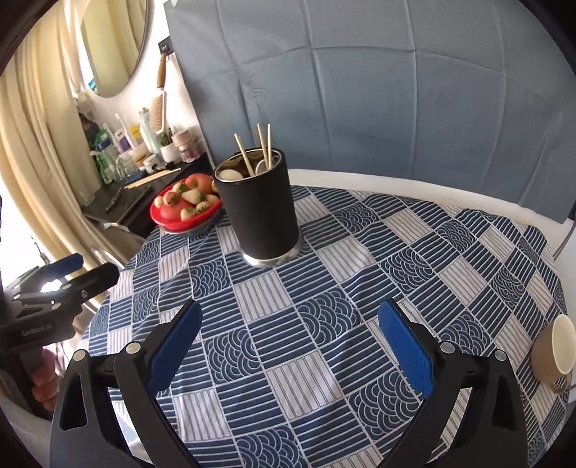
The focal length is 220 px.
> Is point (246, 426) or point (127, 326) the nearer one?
Point (246, 426).
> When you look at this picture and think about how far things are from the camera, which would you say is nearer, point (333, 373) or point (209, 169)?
Point (333, 373).
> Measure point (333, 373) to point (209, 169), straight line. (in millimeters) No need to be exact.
663 mm.
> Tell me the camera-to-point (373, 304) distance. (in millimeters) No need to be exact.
285 mm.
